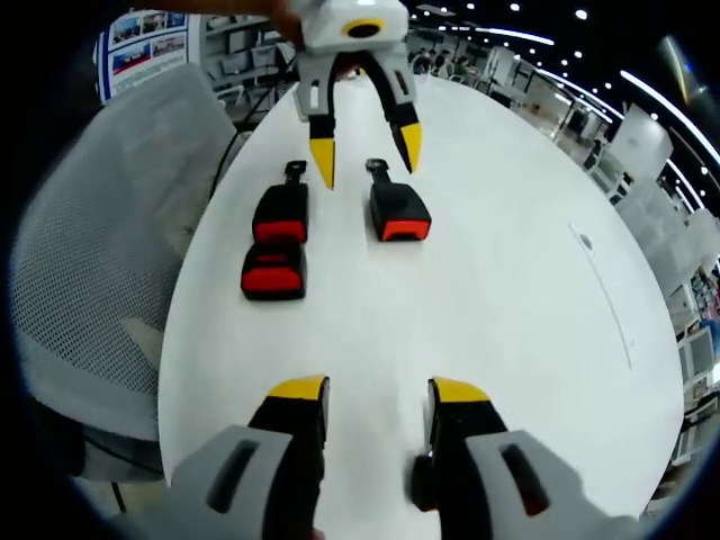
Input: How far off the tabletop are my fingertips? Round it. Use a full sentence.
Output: The fingertips are 0.03 m off the tabletop.
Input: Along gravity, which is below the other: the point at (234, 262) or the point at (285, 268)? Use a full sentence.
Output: The one that's lower is the point at (234, 262).
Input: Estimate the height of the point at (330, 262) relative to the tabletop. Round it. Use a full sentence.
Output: Relative to the tabletop, the height of the point at (330, 262) is 0.00 m.
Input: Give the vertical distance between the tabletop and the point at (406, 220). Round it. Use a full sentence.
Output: The point at (406, 220) is 0.03 m above the tabletop.
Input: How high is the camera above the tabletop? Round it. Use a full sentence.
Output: The camera is 0.17 m above the tabletop.
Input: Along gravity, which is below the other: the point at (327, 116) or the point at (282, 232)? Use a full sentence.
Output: Of the point at (327, 116) and the point at (282, 232), the point at (282, 232) is lower.
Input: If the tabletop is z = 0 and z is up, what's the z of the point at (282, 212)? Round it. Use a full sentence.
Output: Relative to the tabletop, the height of the point at (282, 212) is 0.03 m.
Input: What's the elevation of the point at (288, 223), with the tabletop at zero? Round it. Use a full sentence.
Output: Relative to the tabletop, the height of the point at (288, 223) is 0.03 m.
